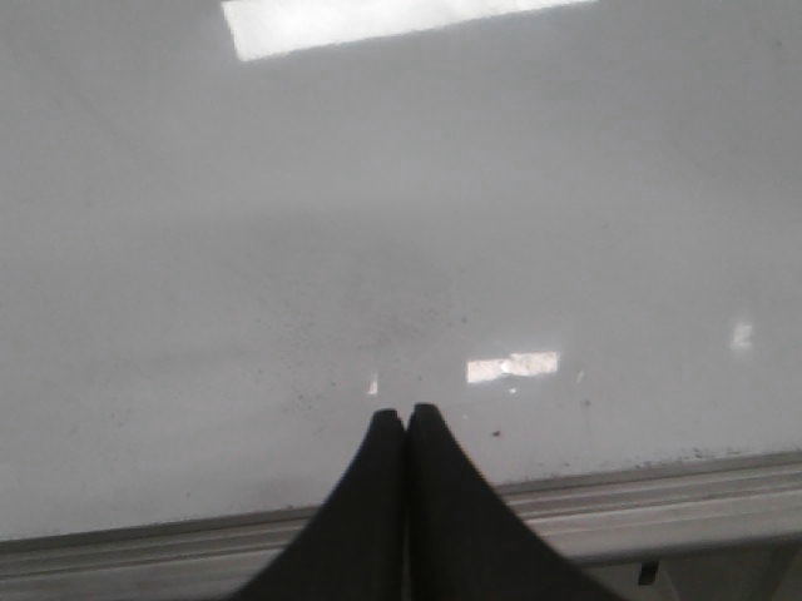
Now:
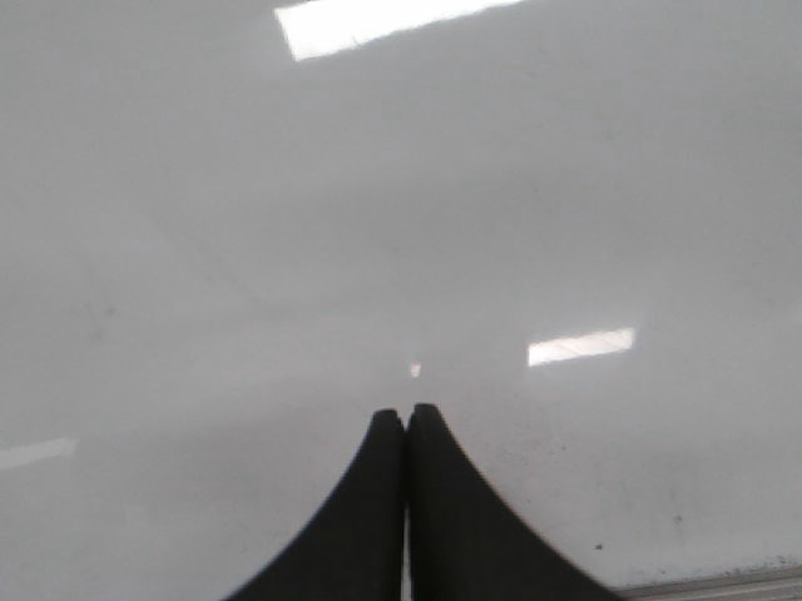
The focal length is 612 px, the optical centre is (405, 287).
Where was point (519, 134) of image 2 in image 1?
out of view
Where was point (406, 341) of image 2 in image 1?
[294, 190]
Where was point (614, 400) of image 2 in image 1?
[526, 269]
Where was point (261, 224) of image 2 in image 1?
[130, 42]
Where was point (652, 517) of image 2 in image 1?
[558, 403]
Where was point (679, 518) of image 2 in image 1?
[588, 405]
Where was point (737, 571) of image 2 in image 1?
[648, 465]
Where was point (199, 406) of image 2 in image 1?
[34, 254]
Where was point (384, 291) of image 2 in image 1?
[272, 131]
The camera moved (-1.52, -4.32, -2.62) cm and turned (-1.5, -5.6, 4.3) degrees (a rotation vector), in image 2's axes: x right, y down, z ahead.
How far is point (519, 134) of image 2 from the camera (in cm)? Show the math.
Match in image 1: out of view, so can't triangulate
Depth by eye ≈ 18.1 cm
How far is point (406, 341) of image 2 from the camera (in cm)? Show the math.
Match in image 1: (294, 190)
Lens distortion: small
Corrected for the turn = (294, 190) rotated by (1.5, 5.6, -4.3) degrees = (347, 181)
Parallax in y = 181 − 341 = -160 px
Pixels from centre = 181 − 287 = -106 px
Depth = (focal length × move down − pixels from centre × move ahead) / parallax = (612 × (-4.32) − (-106) × (-2.62)) / (-160) = (-2643.84 − 277.72) / (-160) = -2921.56 / (-160) = 18.3 cm
